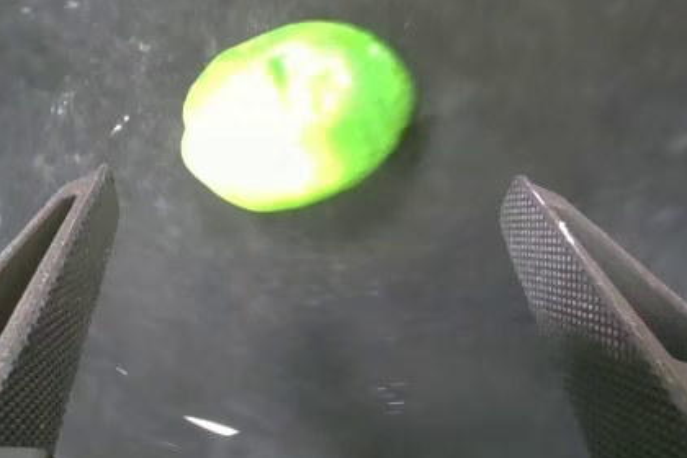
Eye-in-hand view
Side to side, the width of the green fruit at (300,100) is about 6 cm.
